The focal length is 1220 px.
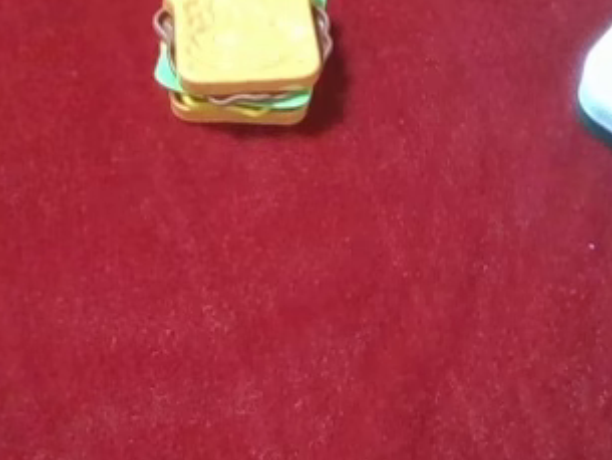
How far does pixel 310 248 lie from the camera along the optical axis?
37.3 centimetres

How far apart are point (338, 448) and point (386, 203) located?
0.081 metres

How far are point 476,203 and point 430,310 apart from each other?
0.040 meters

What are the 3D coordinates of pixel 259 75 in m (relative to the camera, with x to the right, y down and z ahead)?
(-0.014, -0.047, 0.373)

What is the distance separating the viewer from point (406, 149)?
0.392 meters

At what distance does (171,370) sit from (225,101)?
0.088 m

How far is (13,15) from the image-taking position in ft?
1.345

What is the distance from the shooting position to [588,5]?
1.392 feet

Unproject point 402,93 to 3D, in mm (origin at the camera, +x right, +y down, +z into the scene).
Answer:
(32, -45, 402)

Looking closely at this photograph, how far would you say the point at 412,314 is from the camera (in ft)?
1.192

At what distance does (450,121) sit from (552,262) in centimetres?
5.7

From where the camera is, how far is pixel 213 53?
1.230 ft

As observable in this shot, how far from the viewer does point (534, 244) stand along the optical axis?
377 millimetres

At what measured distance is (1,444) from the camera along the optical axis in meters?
0.338

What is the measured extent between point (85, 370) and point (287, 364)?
0.058 metres

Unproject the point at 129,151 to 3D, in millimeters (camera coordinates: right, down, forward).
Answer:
(-56, -25, 386)

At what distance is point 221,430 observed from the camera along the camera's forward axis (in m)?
0.344
